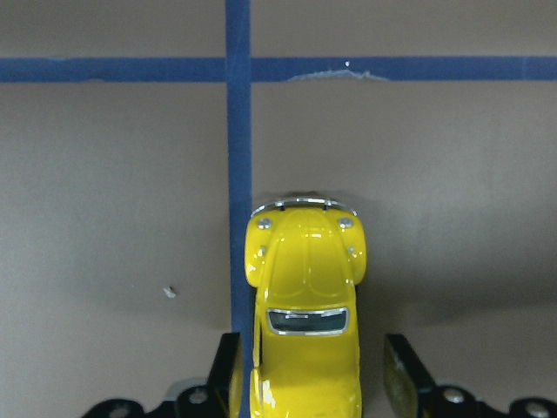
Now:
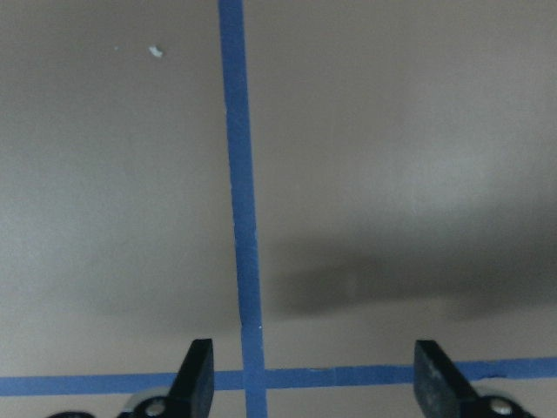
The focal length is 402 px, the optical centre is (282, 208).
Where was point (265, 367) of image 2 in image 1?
out of view
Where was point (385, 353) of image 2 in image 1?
out of view
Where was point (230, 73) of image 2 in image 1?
[237, 306]
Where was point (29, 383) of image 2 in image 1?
out of view
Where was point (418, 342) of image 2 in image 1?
on the gripper
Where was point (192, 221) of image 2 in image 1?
out of view
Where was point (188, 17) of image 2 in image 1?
[200, 256]
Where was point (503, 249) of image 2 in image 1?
out of view
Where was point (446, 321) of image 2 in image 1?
out of view
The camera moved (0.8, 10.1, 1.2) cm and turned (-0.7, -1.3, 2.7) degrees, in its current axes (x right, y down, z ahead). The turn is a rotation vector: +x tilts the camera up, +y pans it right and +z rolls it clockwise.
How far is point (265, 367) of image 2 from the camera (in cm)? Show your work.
Same point in image 1: out of view, so can't triangulate
Depth ≈ 19.2 cm
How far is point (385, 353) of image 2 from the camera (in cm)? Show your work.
Same point in image 1: out of view, so can't triangulate
Depth ≈ 19.1 cm
